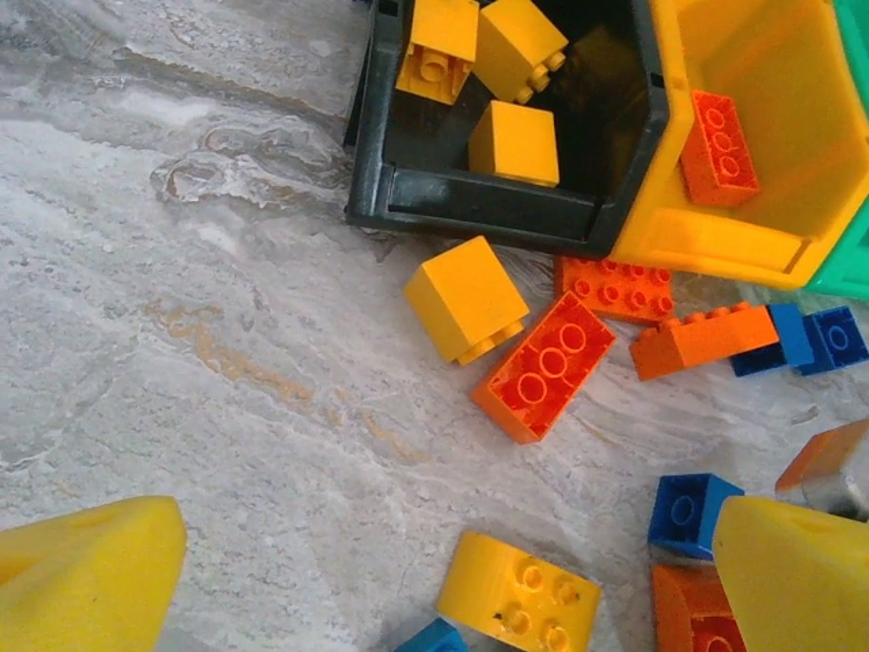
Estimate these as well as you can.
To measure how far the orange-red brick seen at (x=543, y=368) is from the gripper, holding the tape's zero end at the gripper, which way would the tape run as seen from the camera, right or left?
right
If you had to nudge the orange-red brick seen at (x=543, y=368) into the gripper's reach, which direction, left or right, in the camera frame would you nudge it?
left
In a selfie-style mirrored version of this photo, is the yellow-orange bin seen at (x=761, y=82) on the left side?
yes
